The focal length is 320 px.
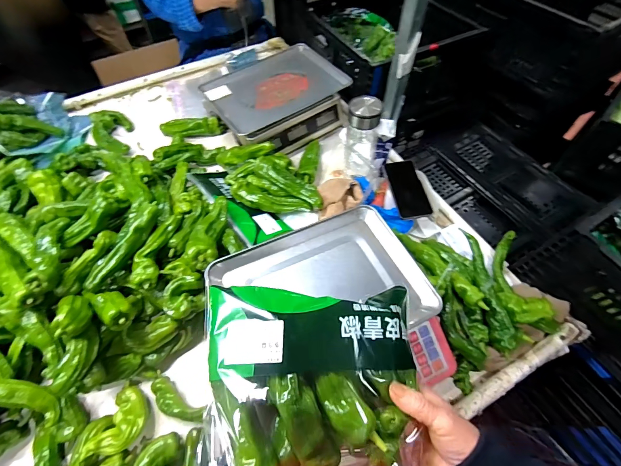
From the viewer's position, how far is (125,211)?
24.54 inches

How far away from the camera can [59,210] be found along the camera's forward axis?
0.587 m

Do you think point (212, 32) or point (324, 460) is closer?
point (324, 460)

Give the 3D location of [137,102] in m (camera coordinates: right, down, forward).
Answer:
(-0.526, -0.397, 0.983)

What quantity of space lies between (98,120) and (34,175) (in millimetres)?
260

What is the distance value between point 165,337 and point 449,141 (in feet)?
3.157

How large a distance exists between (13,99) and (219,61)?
0.568 metres

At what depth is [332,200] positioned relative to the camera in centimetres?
69.0

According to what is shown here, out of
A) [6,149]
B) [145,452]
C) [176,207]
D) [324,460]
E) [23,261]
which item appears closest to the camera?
[324,460]

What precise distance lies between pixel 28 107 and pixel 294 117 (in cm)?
70.8

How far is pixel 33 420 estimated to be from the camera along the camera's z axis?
1.700 ft

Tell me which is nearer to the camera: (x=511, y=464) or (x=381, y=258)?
(x=511, y=464)

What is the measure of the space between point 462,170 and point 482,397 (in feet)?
2.004

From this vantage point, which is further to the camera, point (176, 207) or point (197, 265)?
point (176, 207)

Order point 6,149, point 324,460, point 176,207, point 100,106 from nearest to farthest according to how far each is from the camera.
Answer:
point 324,460 < point 176,207 < point 6,149 < point 100,106

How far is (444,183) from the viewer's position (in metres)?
0.902

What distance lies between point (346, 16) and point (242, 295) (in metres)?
1.146

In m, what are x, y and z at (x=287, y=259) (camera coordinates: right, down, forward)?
(-0.040, 0.047, 0.569)

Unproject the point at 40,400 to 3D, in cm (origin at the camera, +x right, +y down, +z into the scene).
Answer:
(-39.8, 24.6, 47.4)

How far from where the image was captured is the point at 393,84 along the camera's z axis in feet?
2.385

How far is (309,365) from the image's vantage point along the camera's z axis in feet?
1.011

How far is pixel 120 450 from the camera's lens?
0.480 m

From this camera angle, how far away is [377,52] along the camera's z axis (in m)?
0.934
